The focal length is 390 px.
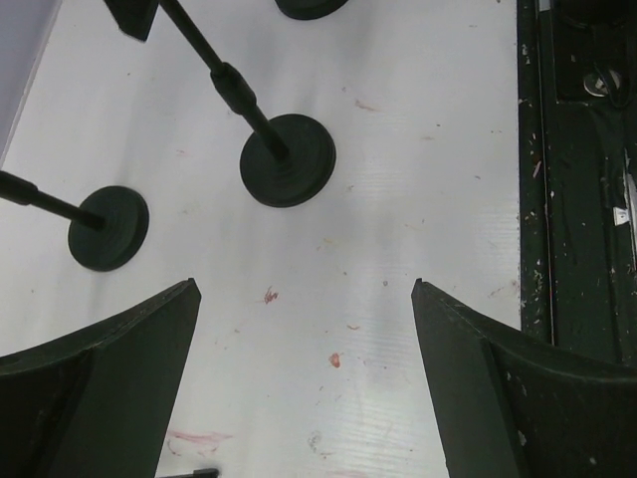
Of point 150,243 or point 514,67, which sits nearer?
point 514,67

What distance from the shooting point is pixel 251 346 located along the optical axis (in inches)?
15.40

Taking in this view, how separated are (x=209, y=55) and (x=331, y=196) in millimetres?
186

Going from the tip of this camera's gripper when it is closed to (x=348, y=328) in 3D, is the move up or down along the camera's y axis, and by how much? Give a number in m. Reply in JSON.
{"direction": "down", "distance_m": 0.061}

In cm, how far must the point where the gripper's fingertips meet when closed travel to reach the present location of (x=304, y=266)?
25.0

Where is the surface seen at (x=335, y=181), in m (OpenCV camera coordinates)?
(0.016, -0.066, 0.416)

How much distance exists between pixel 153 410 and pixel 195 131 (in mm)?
439

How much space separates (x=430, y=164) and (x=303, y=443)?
11.52 inches

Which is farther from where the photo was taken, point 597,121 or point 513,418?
point 597,121

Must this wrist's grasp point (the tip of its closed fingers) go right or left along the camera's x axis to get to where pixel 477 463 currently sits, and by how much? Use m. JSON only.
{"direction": "right", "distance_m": 0.043}

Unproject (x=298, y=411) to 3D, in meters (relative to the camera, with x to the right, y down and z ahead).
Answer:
(-0.021, 0.156, 0.360)

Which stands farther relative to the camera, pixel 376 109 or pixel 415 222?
pixel 376 109

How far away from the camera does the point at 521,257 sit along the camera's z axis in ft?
1.136

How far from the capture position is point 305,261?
0.400 metres

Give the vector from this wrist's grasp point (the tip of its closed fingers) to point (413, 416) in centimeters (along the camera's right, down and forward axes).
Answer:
(8.6, 12.9, 18.3)

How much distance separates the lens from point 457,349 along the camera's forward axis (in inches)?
4.02

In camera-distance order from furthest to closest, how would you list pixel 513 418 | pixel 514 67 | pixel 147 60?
pixel 147 60, pixel 514 67, pixel 513 418

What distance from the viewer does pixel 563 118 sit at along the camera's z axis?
369mm

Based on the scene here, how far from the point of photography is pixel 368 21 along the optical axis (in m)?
0.465

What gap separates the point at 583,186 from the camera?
346 millimetres

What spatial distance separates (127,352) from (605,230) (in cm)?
37.7

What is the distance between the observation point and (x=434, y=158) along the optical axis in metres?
0.393

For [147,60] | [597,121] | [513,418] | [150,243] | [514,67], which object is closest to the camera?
[513,418]

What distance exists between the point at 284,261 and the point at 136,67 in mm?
388

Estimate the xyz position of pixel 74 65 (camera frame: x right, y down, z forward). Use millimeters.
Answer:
(-387, -279, 603)

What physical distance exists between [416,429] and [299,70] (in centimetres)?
41.1

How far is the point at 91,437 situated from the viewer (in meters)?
0.082
